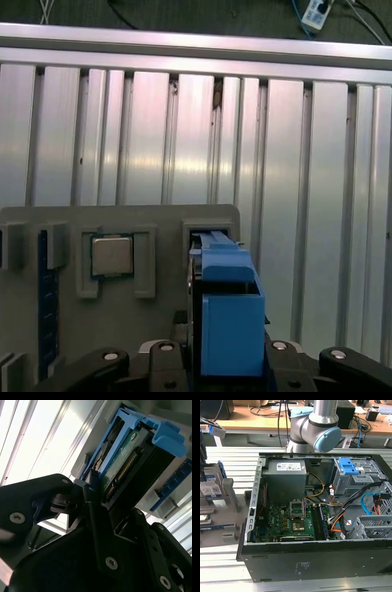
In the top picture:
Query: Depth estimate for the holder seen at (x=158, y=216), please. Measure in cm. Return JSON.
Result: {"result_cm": 27.5}
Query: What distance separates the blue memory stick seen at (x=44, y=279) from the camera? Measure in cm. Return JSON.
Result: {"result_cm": 25.3}
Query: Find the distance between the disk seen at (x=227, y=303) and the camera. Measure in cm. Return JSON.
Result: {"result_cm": 11.3}
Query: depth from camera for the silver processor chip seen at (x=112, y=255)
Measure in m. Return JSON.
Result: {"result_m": 0.265}
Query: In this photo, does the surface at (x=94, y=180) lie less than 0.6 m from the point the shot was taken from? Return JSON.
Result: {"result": true}
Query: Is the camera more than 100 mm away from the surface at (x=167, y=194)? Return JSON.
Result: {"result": true}
